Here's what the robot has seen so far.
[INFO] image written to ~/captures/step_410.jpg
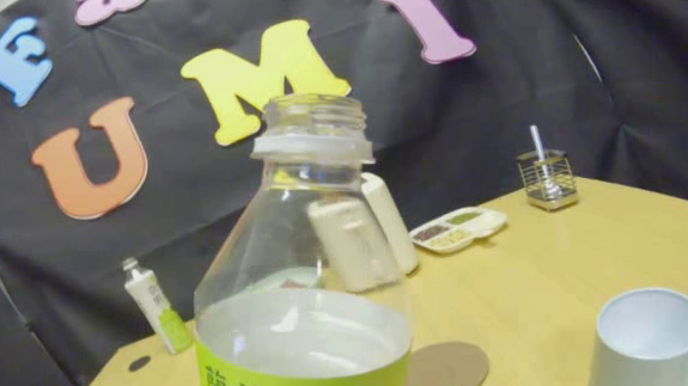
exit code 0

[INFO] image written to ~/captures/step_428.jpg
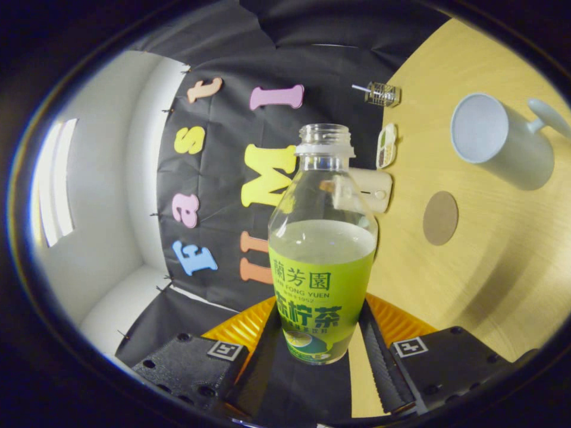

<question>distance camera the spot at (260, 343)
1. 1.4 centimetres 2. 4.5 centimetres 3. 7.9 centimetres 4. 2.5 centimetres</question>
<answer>3. 7.9 centimetres</answer>
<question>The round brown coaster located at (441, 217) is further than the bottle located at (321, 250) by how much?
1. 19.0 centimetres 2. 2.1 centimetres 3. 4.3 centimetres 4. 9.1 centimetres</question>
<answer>1. 19.0 centimetres</answer>
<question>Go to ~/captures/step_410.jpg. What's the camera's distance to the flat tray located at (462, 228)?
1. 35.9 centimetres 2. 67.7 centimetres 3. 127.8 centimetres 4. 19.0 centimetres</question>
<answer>2. 67.7 centimetres</answer>
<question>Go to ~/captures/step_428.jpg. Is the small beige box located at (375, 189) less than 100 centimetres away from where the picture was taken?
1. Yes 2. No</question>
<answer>1. Yes</answer>
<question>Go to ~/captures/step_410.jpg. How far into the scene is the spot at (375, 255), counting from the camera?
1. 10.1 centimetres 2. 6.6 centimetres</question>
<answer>1. 10.1 centimetres</answer>
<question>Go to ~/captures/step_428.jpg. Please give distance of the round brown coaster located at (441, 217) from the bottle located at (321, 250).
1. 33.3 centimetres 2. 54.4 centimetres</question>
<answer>1. 33.3 centimetres</answer>
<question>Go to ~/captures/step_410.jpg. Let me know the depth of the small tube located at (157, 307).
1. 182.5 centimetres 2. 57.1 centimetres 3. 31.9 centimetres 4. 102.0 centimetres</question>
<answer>2. 57.1 centimetres</answer>
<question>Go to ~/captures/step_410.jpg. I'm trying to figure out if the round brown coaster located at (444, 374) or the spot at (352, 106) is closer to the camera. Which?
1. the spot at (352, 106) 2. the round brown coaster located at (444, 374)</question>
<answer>1. the spot at (352, 106)</answer>
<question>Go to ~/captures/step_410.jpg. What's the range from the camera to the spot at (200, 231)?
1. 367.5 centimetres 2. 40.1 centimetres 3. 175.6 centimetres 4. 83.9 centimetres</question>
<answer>4. 83.9 centimetres</answer>
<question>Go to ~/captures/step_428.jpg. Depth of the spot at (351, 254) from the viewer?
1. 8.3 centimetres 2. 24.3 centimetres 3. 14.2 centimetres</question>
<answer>1. 8.3 centimetres</answer>
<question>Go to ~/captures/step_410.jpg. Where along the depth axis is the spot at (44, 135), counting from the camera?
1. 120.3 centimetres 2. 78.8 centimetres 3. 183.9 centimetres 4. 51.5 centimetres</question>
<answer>2. 78.8 centimetres</answer>
